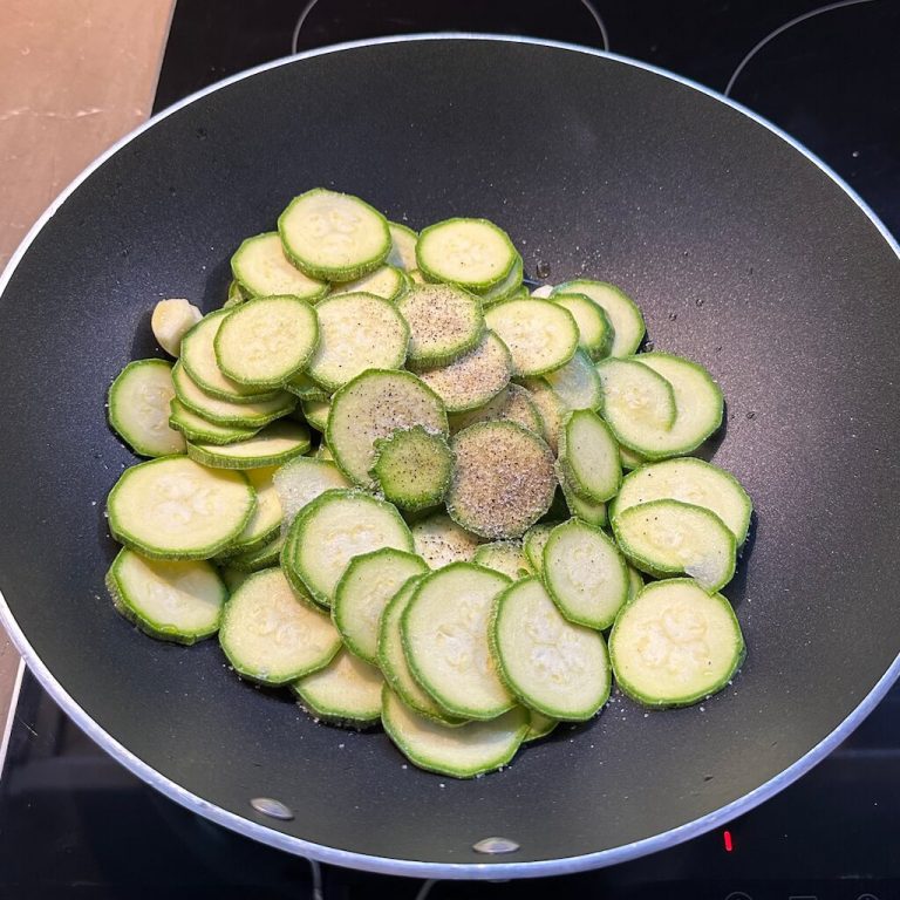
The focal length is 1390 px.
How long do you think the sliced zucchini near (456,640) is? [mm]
48 mm.
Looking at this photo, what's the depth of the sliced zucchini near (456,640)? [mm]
438 mm.
